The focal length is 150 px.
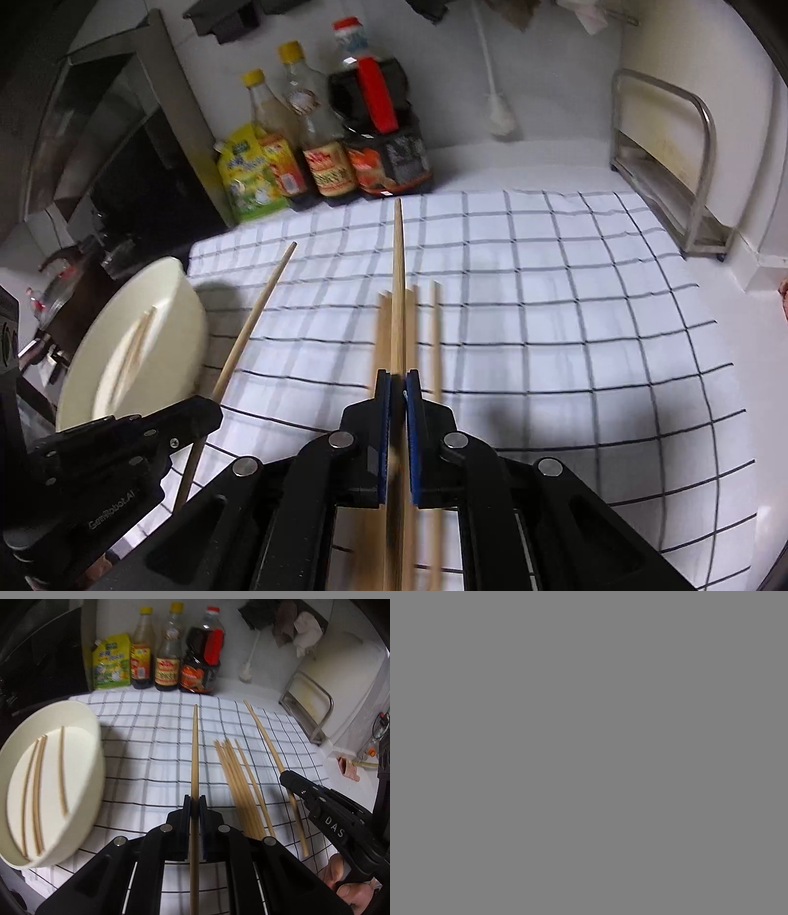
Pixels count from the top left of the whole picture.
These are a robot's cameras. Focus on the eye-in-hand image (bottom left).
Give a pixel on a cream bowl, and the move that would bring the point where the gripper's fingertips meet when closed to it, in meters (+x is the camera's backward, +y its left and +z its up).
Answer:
(80,721), offset (-0.077, 0.210, 0.111)

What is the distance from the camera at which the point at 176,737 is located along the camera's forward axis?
0.907ft

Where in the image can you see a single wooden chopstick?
[195, 754]

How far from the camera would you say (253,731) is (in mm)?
328

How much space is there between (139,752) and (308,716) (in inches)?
22.23

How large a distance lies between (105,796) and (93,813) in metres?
0.045

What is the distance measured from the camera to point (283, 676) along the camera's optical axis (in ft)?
1.338

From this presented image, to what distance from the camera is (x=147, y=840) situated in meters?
0.065

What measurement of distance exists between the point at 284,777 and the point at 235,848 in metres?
0.124

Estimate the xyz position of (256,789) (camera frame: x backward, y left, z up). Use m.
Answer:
(-0.233, -0.103, -0.046)

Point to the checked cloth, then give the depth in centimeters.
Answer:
(146, 750), 24.7 centimeters

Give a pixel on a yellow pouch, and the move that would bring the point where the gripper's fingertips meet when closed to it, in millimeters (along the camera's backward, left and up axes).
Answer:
(110, 662), offset (-188, 250, 332)

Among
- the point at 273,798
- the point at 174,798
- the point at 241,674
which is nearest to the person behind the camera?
the point at 174,798

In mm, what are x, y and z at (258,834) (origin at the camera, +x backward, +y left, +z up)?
(-186, -92, -107)

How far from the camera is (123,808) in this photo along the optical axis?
18.1 cm

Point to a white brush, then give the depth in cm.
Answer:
(246, 672), 39.6 cm

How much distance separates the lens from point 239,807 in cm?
21.0

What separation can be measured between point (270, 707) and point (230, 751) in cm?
32.2

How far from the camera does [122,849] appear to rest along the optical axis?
5.8 centimetres

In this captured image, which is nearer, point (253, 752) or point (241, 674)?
point (253, 752)

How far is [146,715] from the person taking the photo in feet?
0.991

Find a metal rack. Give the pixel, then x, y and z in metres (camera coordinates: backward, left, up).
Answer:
(309, 706), at (-0.344, -0.365, 0.177)

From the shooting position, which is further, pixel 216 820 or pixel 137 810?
pixel 137 810
